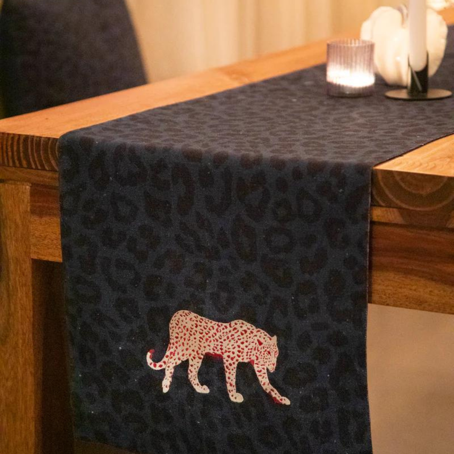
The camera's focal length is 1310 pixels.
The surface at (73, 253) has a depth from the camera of 5.5 feet.
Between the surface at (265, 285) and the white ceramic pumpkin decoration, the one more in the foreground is the surface at (265, 285).
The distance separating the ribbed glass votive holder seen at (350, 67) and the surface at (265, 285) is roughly 1.6 feet.
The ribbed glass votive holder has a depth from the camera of 6.4 feet.
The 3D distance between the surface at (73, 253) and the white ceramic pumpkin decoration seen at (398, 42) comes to 2.1 feet.
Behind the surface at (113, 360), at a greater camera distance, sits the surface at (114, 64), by 3.2 feet.
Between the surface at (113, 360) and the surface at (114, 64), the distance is 3.6 feet.
